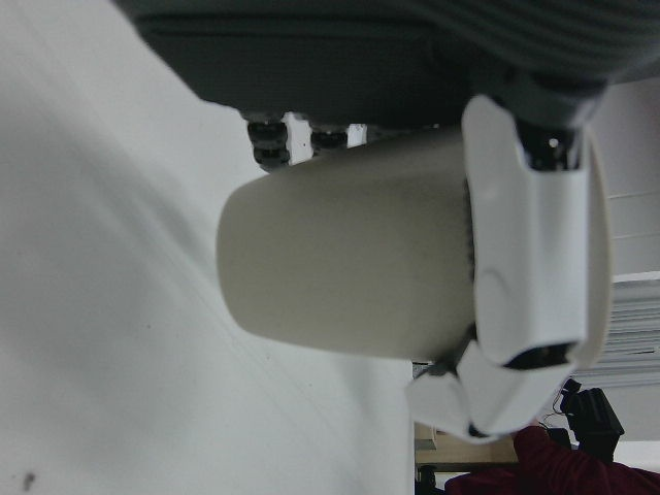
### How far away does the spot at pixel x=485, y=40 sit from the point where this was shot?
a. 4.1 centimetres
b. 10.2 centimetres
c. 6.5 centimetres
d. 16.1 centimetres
c

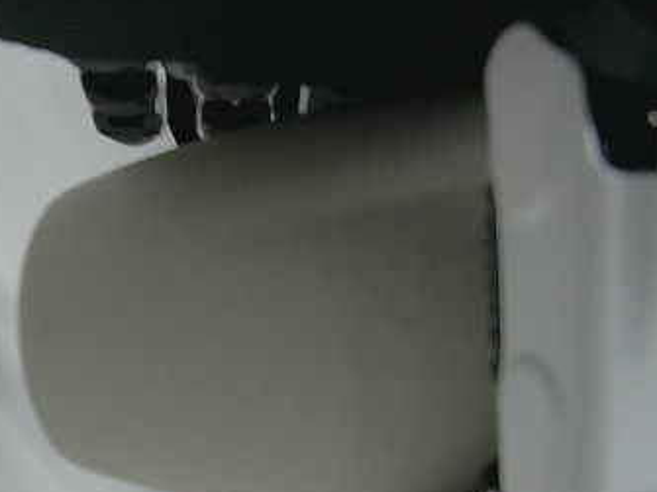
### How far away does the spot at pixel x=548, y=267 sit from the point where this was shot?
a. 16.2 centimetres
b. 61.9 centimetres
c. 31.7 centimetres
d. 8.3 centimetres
d

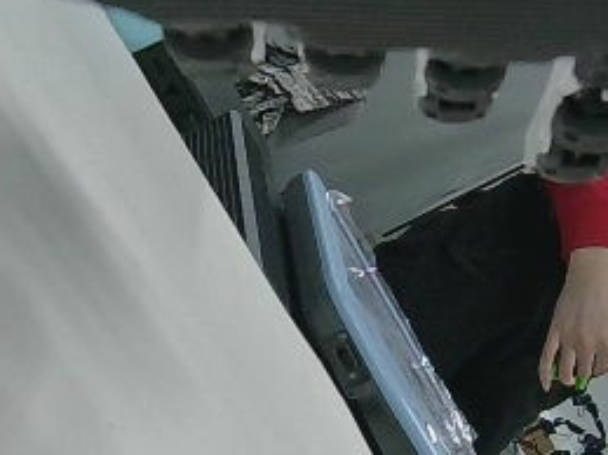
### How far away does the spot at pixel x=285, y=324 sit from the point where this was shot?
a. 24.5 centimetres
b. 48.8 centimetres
b

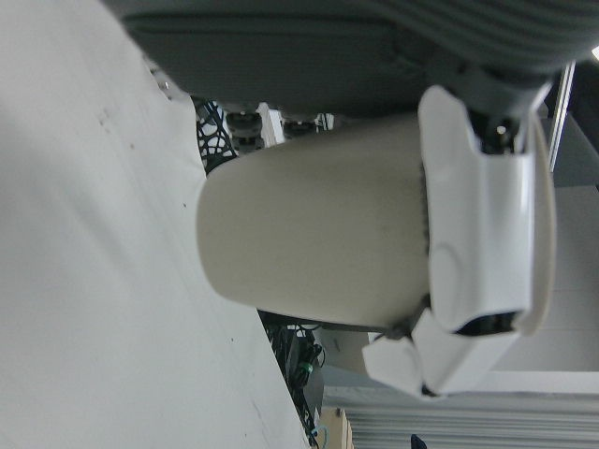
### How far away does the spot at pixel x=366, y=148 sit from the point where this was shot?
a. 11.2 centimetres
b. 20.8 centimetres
a

